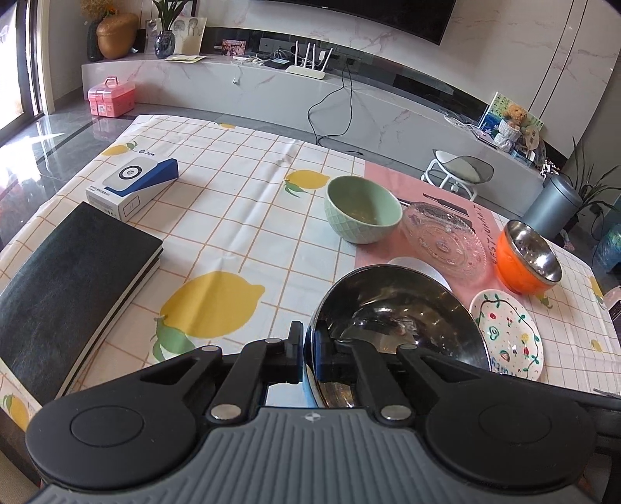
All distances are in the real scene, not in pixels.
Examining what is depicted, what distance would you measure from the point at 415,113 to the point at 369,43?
1.587ft

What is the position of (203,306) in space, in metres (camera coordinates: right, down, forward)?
(-0.103, 0.045, 0.260)

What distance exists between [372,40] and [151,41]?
53.30 inches

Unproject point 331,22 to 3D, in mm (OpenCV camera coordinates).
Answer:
(106, -1267, 1165)

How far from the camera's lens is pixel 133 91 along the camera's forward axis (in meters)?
1.263

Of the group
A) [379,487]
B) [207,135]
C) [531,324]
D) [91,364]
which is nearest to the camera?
[379,487]

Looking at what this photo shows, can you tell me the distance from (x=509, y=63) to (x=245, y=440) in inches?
74.18

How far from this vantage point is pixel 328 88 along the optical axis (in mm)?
1241

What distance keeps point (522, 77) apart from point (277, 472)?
6.333ft

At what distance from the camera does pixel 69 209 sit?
28.6cm

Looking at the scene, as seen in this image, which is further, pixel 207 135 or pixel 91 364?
pixel 207 135

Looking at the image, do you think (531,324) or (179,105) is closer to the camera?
(531,324)

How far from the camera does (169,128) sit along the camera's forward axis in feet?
1.514

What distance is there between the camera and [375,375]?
78 millimetres

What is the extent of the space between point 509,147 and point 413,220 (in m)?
1.447

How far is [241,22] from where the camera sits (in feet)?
3.998

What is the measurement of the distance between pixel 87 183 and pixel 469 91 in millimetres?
1761

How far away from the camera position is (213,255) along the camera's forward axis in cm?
30.0

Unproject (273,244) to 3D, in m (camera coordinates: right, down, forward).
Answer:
(-0.043, -0.017, 0.331)

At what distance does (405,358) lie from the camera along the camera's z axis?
90mm

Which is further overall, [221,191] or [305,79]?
[305,79]

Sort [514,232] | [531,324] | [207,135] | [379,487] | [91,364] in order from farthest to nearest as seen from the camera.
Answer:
[207,135] → [514,232] → [531,324] → [91,364] → [379,487]

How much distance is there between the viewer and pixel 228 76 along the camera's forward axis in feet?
4.133
